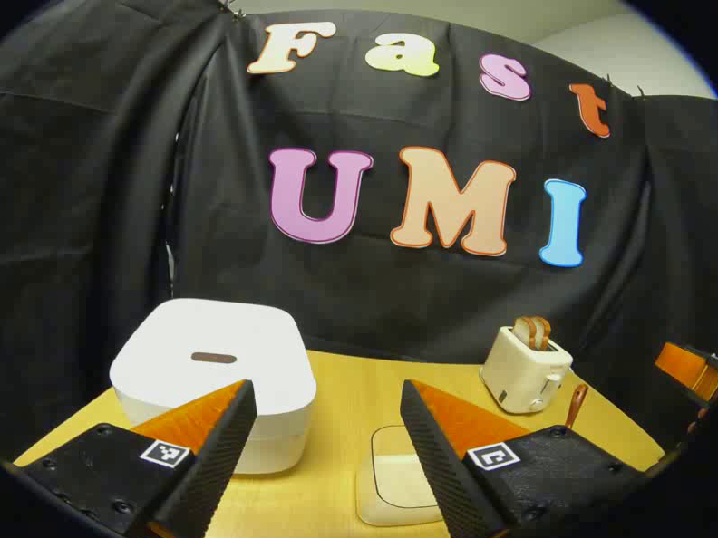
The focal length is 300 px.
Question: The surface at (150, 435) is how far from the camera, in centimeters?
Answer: 6.3cm

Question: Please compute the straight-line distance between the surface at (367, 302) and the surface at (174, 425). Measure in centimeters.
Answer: 69.6cm

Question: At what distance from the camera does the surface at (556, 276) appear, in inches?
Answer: 28.0in

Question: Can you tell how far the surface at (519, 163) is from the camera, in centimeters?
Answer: 65.7cm

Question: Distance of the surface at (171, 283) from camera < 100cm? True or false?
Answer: true

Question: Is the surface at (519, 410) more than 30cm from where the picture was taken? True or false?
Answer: true

